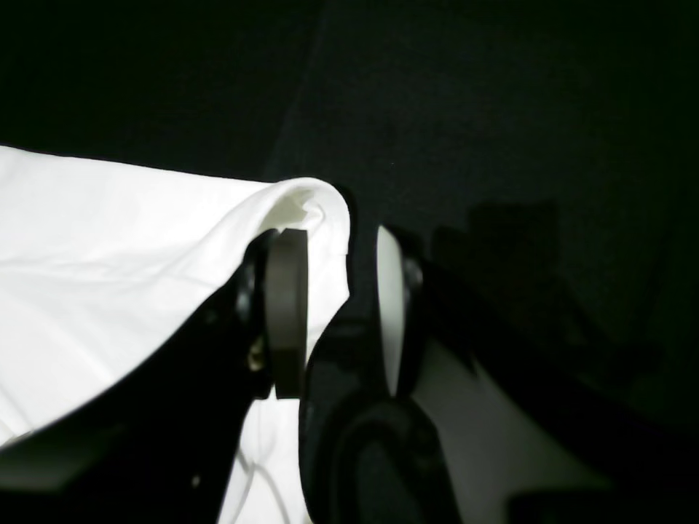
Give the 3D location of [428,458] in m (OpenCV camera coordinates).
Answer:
(0.041, 0.104, 0.212)

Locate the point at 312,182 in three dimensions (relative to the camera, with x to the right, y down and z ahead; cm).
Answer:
(-2.1, -4.6, 22.8)

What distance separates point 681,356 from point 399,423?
0.15 metres

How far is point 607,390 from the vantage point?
21.0 cm

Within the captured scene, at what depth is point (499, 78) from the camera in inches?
9.54

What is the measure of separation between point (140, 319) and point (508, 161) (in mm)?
220

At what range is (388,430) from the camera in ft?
0.71

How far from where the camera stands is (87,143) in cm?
26.2

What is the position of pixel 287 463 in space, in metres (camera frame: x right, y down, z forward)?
(-0.034, 0.109, 0.213)

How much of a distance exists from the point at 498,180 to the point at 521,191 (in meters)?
0.01

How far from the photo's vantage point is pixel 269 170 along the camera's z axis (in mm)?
246

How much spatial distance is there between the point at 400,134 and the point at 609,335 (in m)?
0.16

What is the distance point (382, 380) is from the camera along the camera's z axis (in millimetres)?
220

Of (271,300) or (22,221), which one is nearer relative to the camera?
(271,300)

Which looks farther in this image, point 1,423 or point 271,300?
point 1,423

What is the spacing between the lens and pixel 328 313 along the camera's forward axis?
0.22m

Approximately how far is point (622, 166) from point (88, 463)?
0.27m

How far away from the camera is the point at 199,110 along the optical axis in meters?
0.26

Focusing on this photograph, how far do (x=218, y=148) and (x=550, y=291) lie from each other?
21.5cm

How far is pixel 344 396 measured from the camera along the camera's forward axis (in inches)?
8.68
